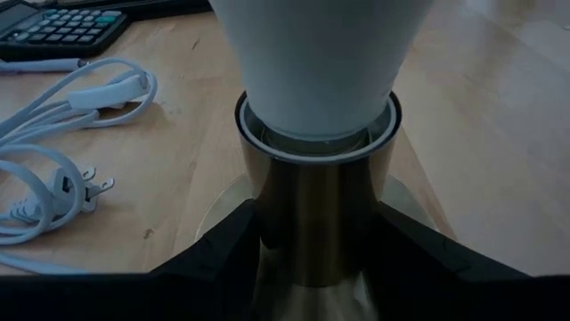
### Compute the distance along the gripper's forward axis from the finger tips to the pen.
about 22.0 cm

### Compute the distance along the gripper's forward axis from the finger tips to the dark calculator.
about 26.1 cm

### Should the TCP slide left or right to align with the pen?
left

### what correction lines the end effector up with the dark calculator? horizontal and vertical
left by 28.1 cm, then up by 8.2 cm

